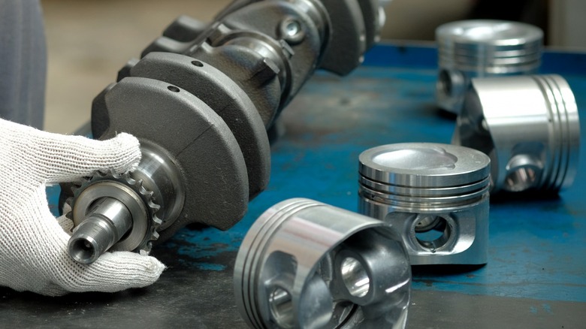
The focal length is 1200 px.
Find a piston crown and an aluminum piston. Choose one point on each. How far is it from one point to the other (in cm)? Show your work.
Piston crown: at (424, 165), depth ≈ 81.4 cm
Aluminum piston: at (430, 198), depth ≈ 78.4 cm
Difference in the image plane ≈ 2.2 cm
Depth difference = 81.4 − 78.4 = 3.0 cm
Total distance = √(difference in the image plane² + depth difference²) = √(2.2² + 3.0²) = 3.7 cm
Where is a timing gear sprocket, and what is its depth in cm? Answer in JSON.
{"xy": [125, 195], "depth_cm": 76.8}
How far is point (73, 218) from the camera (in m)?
0.789
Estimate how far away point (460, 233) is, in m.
0.804
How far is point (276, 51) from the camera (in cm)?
95.4
